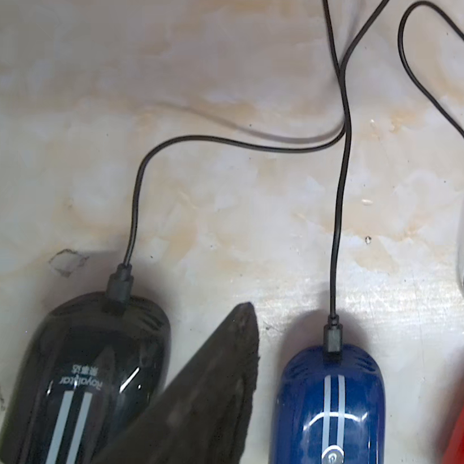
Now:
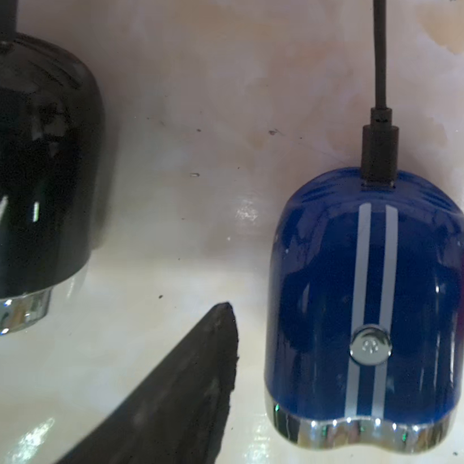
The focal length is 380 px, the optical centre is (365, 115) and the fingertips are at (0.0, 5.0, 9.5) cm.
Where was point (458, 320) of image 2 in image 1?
[379, 434]
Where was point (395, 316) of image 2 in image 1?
[345, 438]
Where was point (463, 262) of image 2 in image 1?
[380, 399]
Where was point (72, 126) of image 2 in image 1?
[159, 347]
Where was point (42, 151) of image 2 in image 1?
[144, 370]
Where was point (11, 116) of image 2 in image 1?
[133, 355]
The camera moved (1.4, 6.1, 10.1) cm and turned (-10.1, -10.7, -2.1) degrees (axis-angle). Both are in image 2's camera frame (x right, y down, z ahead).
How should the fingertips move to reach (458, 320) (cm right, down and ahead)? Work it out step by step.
Same point in image 1: (379, 434)
Lens distortion: small, but non-square pixels can throw off triangulation
Depth by eye ~ 9.9 cm
Right of the camera ~ 2.4 cm
Down from the camera ~ 5.0 cm
Offset = (right, down, depth) - fingertips = (2.4, 5.0, 9.9) - (0.0, 5.0, 9.5) = (2.4, 0.0, 0.4) cm
Is that point where the fingertips would close? maybe
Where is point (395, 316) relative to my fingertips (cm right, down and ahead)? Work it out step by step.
Same point in image 1: (345, 438)
Lens distortion: small, but non-square pixels can throw off triangulation
Depth by eye ~ 9.3 cm
Right of the camera ~ 0.7 cm
Down from the camera ~ 4.6 cm
Offset = (right, down, depth) - fingertips = (0.7, 4.6, 9.3) - (0.0, 5.0, 9.5) = (0.7, -0.4, -0.2) cm
Is that point where the fingertips would close? yes
